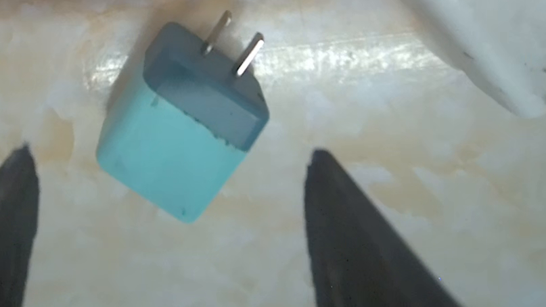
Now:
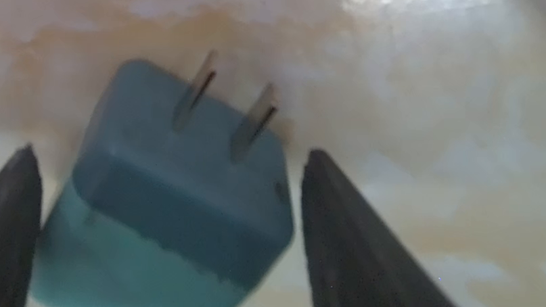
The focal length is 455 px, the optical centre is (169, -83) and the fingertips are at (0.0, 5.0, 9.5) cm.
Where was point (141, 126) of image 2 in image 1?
[182, 50]
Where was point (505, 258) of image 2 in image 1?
[391, 164]
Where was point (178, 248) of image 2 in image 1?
[204, 121]
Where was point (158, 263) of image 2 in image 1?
[191, 132]
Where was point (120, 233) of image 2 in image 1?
[171, 111]
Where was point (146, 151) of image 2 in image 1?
[190, 61]
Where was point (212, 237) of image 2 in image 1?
[224, 111]
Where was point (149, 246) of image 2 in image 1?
[187, 120]
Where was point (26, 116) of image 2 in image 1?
[90, 66]
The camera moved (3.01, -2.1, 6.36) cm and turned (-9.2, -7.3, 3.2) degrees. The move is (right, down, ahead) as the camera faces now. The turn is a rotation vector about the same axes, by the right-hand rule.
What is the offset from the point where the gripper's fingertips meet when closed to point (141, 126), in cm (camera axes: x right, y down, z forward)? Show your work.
Same point in image 1: (182, 50)
Lens distortion: small
With the camera's turn undone = (182, 50) rotated by (9.2, 7.3, -3.2) degrees = (245, -28)
Shift in y = -28 - 126 = -154 px
Pixels from centre = -28 - (-83) = 55 px
Depth = (focal length * move down - pixels from centre * move ahead) / shift = (455 * (-2.1) - 55 * 6.36) / (-154) = (-955.5 - 349.8) / (-154) = -1305.3 / (-154) = 8.5 cm
Right of the camera: about -0.5 cm
Down from the camera: about 3.7 cm
From the fingertips = (right, down, depth) - fingertips = (-0.5, 3.7, 8.5) - (0.0, 5.0, 9.5) = (-0.5, -1.3, -1.0) cm
Between the fingers? maybe
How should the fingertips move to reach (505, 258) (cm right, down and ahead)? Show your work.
Same point in image 1: (391, 164)
Lens distortion: small
With the camera's turn undone = (391, 164) rotated by (9.2, 7.3, -3.2) degrees = (461, 76)
Shift in y = 76 - 258 = -182 px
Pixels from centre = 76 - (-83) = 159 px
Depth = (focal length * move down - pixels from centre * move ahead) / shift = (455 * (-2.1) - 159 * 6.36) / (-182) = (-955.5 - 1011.24) / (-182) = -1966.74 / (-182) = 10.8 cm
Right of the camera: about 8.0 cm
Down from the camera: about 7.6 cm
From the fingertips = (right, down, depth) - fingertips = (8.0, 7.6, 10.8) - (0.0, 5.0, 9.5) = (8.0, 2.6, 1.3) cm
Between the fingers? no
